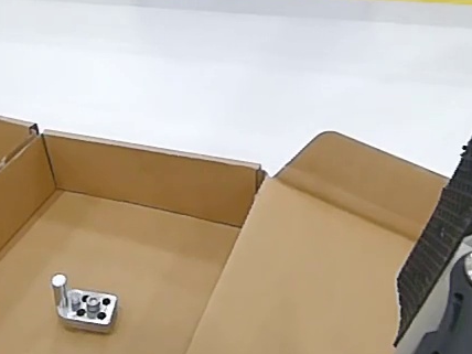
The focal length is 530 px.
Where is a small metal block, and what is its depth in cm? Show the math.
Position in the image: (86, 313)
Endpoints: (54, 296), (116, 319)
Size in the image = sqrt((116 - 54)^2 + (319 - 296)^2) = 66 px
Physical size: about 4.7 cm
Distance from the camera = focal length * physical size / size in the image = 530 * 4.7 / 66 = 37.7 cm
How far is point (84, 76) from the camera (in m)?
2.04
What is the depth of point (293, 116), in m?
1.66
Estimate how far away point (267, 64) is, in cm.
196.6
